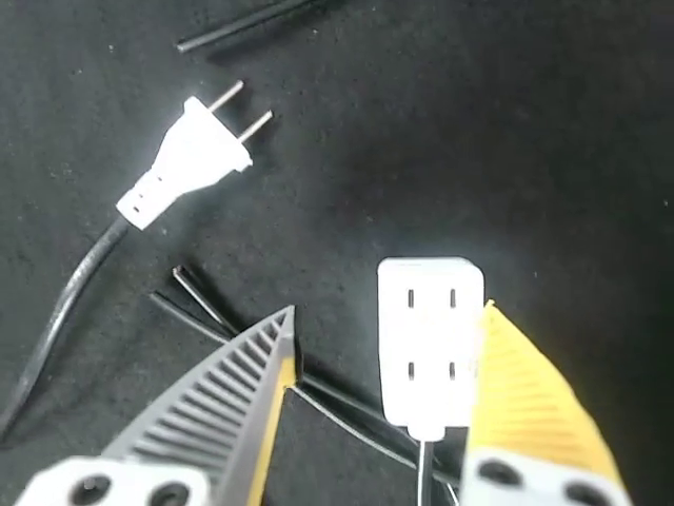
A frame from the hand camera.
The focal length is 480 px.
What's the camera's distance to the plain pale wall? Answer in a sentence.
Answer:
I can't spot any plain pale wall.
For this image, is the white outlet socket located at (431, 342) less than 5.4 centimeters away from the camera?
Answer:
no
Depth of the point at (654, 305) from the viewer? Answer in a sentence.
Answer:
The z-distance from the camera to the point at (654, 305) is 14.9 centimeters.
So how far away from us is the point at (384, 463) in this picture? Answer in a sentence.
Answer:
The photo places the point at (384, 463) at a depth of 16.6 centimeters.
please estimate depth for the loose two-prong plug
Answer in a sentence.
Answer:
The loose two-prong plug sits 13.7 centimeters from the camera.
